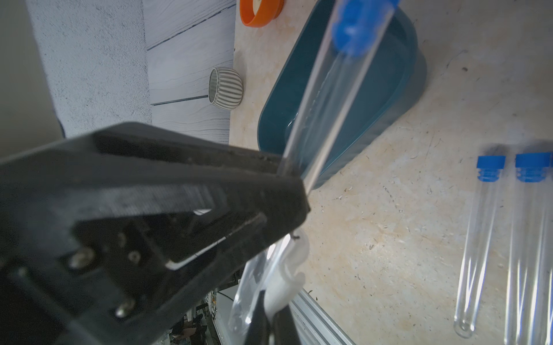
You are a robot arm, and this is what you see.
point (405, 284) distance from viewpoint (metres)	0.23
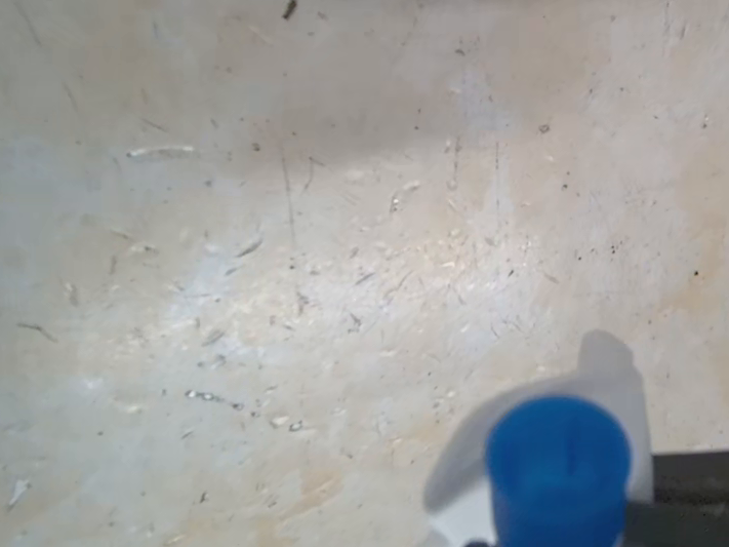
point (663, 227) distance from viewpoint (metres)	0.22
